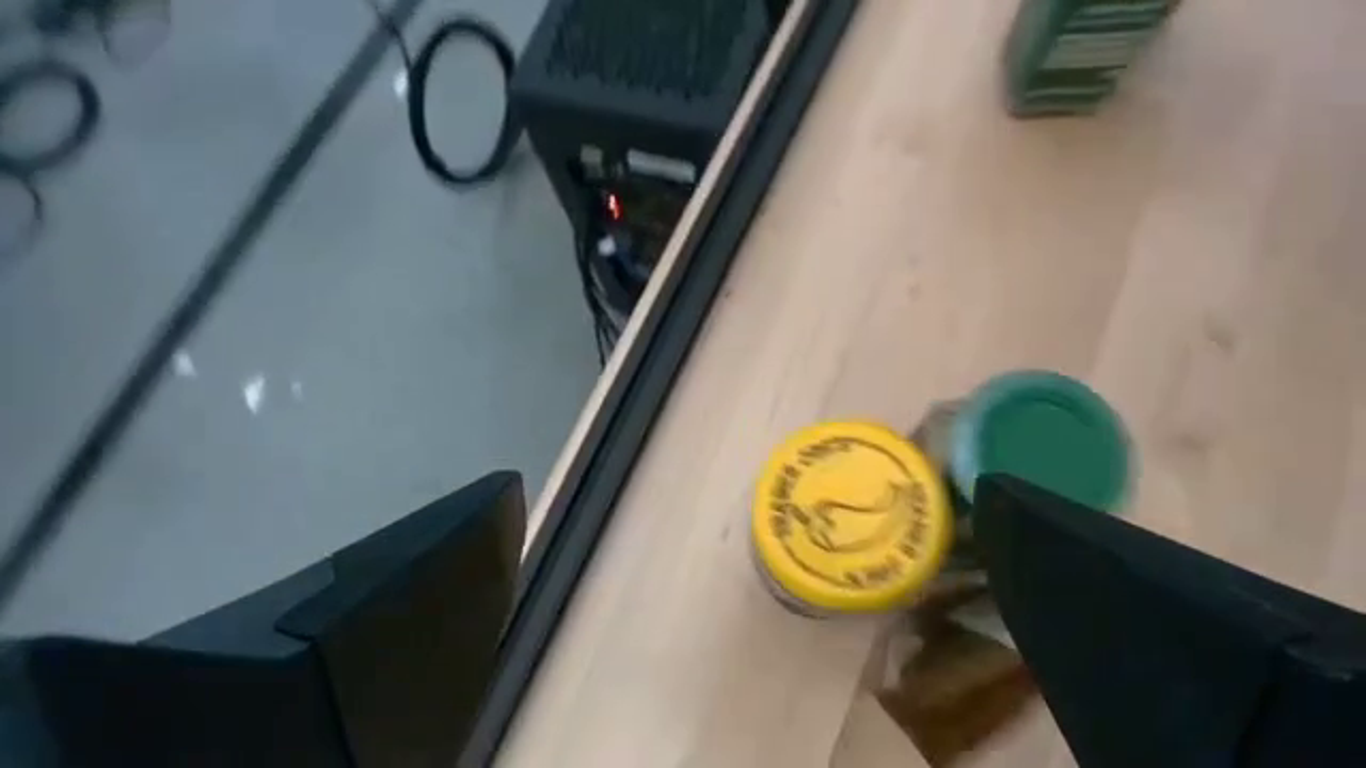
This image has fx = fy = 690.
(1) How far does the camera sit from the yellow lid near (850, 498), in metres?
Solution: 0.166 metres
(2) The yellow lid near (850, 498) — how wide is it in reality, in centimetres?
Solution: 4.6 centimetres
